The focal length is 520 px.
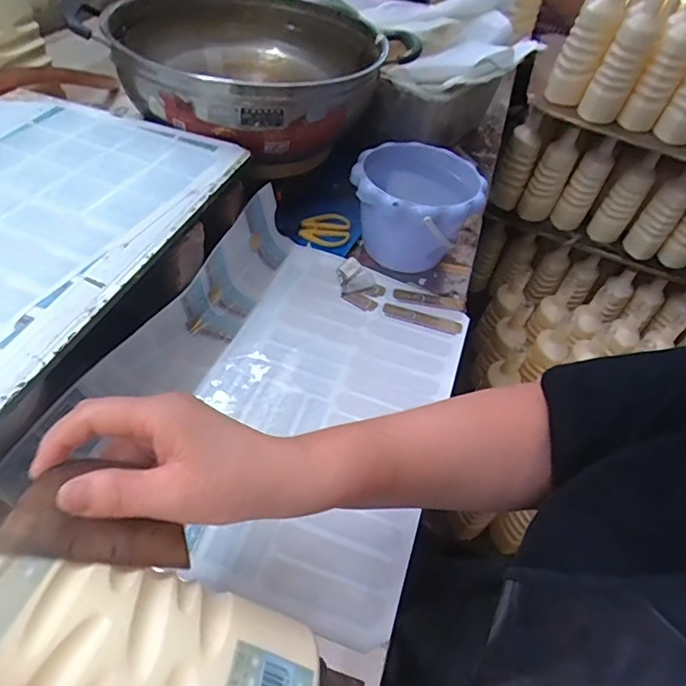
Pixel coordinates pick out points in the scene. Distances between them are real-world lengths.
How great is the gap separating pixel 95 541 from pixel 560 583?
0.231 m

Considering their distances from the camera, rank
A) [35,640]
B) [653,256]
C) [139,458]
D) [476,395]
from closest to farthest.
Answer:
[35,640] < [139,458] < [476,395] < [653,256]

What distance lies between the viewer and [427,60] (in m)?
0.888

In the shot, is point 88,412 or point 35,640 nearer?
point 35,640

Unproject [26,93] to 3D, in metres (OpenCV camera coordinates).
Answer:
(-0.361, -0.285, 0.596)

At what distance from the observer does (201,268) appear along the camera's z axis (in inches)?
20.44

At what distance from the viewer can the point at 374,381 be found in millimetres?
533

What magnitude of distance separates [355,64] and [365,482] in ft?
2.181

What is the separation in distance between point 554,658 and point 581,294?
1.187 metres

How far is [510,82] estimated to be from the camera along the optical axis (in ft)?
3.374

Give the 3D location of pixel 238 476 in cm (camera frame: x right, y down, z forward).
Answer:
(-5.6, 7.1, 28.1)

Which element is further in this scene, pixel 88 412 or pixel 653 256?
pixel 653 256

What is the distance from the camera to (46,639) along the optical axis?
0.731 feet

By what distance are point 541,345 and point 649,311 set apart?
1.378ft

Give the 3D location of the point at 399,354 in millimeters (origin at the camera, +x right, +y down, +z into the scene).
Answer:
(61, 12, 564)

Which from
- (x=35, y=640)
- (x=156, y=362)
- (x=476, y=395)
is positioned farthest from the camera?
(x=156, y=362)

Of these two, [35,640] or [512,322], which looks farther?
[512,322]

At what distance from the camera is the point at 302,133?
0.582 m

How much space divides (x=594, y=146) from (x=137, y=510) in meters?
1.222

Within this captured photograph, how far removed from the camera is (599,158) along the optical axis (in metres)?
1.174

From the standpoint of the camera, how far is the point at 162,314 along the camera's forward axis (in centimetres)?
49.5

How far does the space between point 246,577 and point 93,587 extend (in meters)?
0.172

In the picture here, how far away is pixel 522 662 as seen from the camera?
24.8 cm
